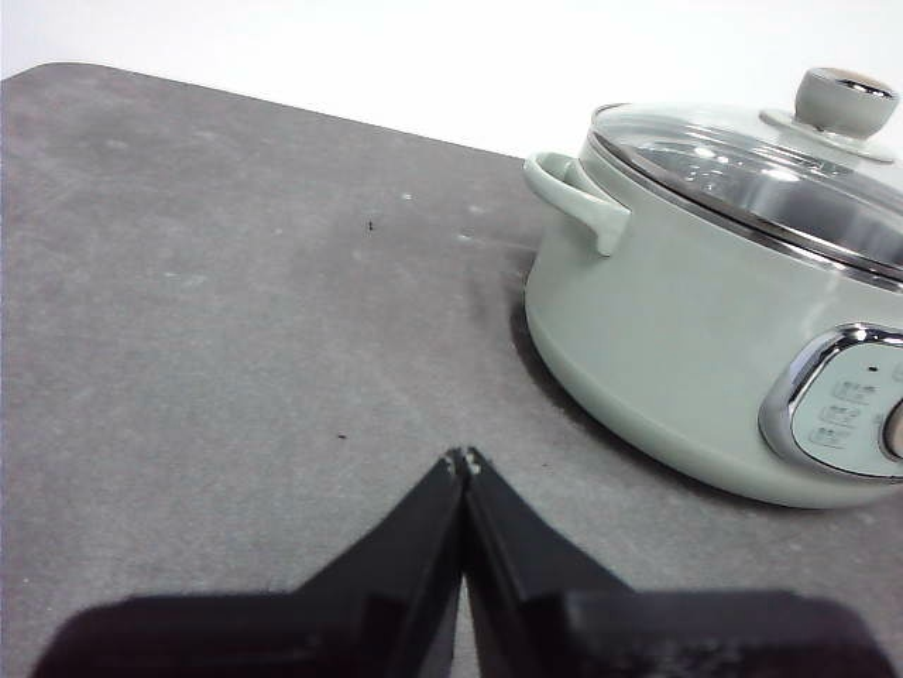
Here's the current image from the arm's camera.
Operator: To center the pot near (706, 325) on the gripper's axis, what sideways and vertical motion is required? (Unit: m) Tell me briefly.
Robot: It's 0.109 m to the right and 0.023 m down.
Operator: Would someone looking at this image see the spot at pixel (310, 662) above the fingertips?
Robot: No.
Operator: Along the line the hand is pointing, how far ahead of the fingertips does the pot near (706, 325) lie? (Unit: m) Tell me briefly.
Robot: 0.156 m in the pointing direction.
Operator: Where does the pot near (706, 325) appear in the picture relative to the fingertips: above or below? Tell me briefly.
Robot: In the picture, the pot near (706, 325) is above the fingertips.
